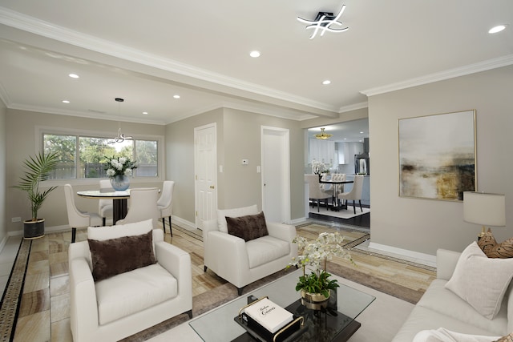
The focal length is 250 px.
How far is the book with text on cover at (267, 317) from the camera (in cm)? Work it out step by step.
Edge pixels: (242, 311), (293, 318)
Real size ~ 31.7 cm
Apparent size = sqrt((293 - 242)**2 + (318 - 311)**2) = 51 px
Distance = focal length * real size / apparent size = 250 * 31.7 / 51 = 155.4 cm
